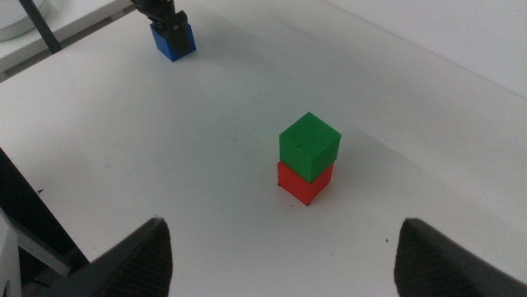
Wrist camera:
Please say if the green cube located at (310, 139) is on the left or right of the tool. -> right
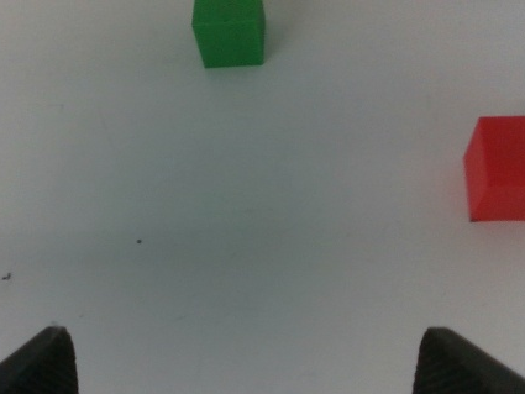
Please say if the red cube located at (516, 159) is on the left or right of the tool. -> right
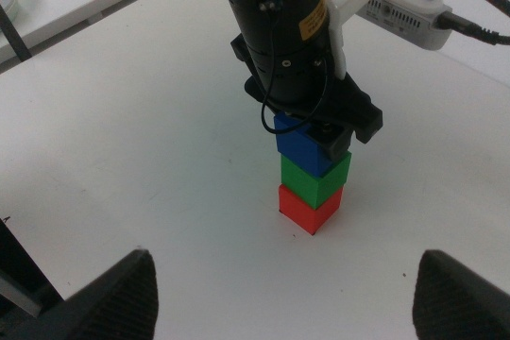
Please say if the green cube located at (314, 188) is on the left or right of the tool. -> right
